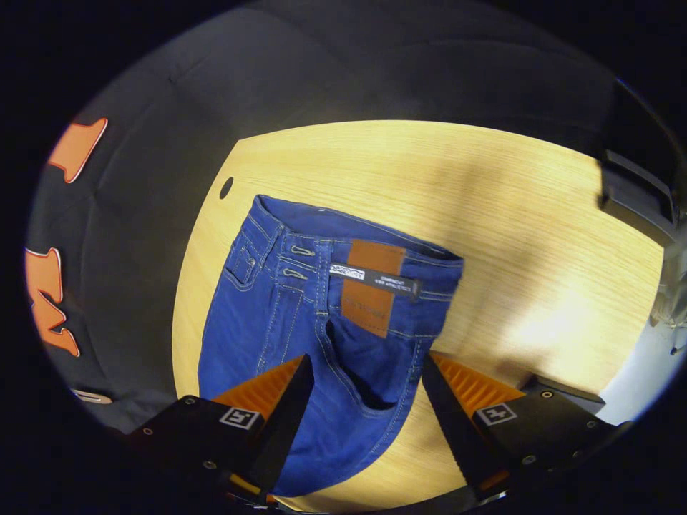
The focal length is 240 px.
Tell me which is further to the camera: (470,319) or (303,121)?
(303,121)

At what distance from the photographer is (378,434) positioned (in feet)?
0.383

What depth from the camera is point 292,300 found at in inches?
7.38

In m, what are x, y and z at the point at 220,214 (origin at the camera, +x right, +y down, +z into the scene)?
(-0.242, -0.094, 0.394)

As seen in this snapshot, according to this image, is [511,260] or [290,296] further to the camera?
[290,296]

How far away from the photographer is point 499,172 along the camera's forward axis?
12.2 cm

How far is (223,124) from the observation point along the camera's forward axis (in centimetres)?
43.2

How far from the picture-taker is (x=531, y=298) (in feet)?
0.321

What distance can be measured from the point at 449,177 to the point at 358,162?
94 millimetres

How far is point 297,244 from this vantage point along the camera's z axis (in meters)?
0.189

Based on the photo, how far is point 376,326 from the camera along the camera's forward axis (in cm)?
12.5

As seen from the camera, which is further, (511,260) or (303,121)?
(303,121)

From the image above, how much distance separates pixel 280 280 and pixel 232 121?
0.543m

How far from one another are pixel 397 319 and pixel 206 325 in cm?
34.9

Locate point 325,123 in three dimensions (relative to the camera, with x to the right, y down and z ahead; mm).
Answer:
(-57, -426, 539)

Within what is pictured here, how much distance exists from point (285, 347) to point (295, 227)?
0.130m

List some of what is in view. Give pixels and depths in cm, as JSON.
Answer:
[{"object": "jeans", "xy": [288, 315], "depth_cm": 18.9}, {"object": "table", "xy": [510, 237], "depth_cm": 11.3}]

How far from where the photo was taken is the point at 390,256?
12.4 centimetres
